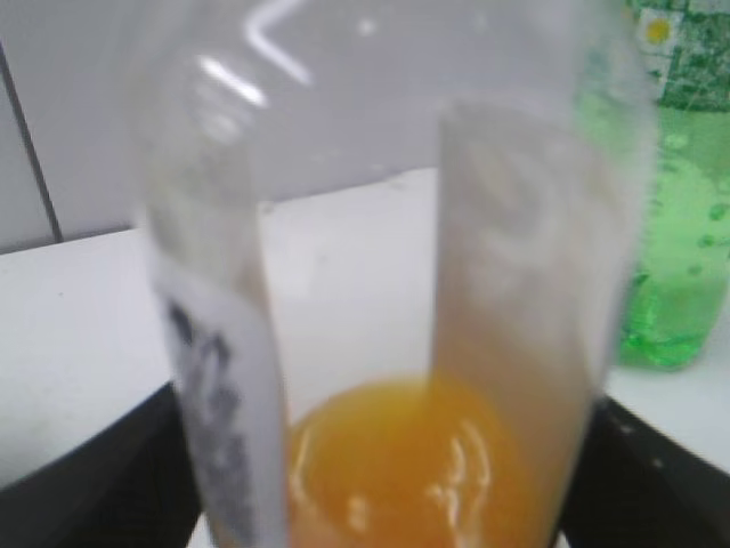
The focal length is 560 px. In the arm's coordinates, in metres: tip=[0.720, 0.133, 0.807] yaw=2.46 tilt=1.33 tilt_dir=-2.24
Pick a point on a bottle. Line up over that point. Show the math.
Bottle: at (388, 287)
Where the gripper would land: (383, 525)
Offset right in the picture ~ 0.004 m
Offset up in the picture ~ 0.115 m
Picture right, in the arm's axes = (cos(yaw), sin(yaw)) = (cos(2.46), sin(2.46)) = (-0.777, 0.630)
Picture up, in the arm's axes = (-sin(yaw), cos(yaw)) = (-0.630, -0.777)
Move = offset right * picture right + offset up * picture up = 0.004 * (-0.777, 0.630) + 0.115 * (-0.630, -0.777) = (-0.076, -0.087) m
Target = tip + move = (0.720, 0.133) + (-0.076, -0.087) = (0.644, 0.046) m
Length of the move = sqrt((-0.076)**2 + (-0.087)**2) = 0.116 m
Lined up before the move (within 0.02 m)? 0.116 >= 0.02, so no
